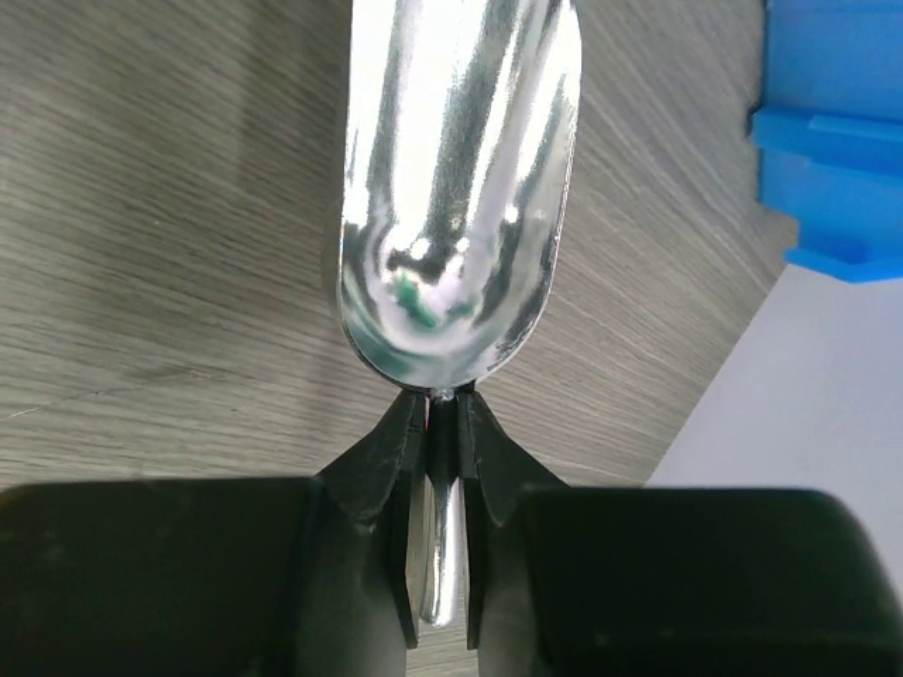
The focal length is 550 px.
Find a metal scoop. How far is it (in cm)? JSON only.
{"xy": [466, 85], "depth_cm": 11.4}
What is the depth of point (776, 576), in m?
0.032
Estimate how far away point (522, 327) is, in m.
0.133
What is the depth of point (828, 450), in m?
0.315
